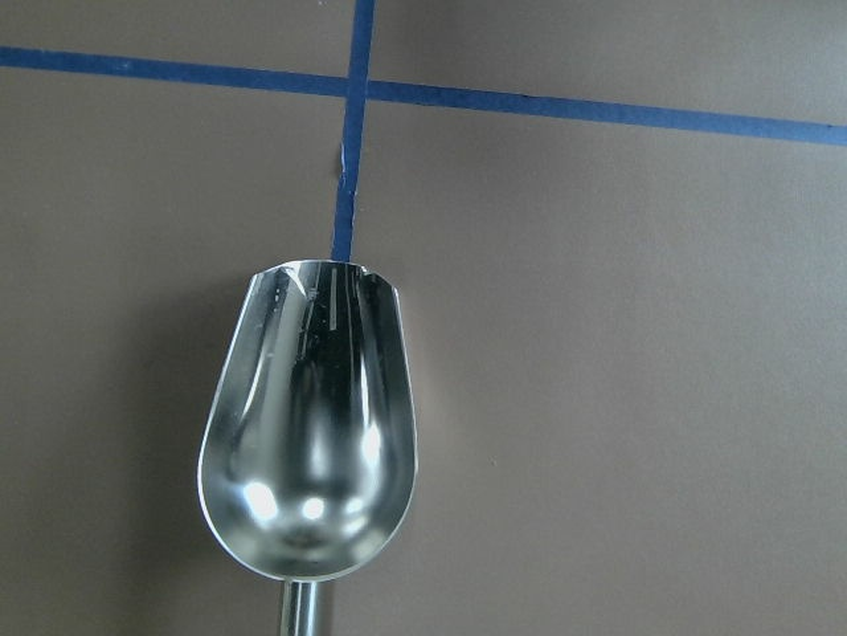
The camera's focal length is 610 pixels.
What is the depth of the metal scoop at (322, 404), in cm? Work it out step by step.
Real span ≈ 14.8 cm
Edge pixels: (279, 579), (357, 267)
Apparent span = √((357 − 279)² + (579 − 267)²) = 322 px
Distance = focal length × real span / apparent span = 610 × 14.8 / 322 = 28.0 cm
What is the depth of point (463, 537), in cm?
31.7
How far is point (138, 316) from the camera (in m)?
0.315
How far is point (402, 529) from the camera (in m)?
0.317
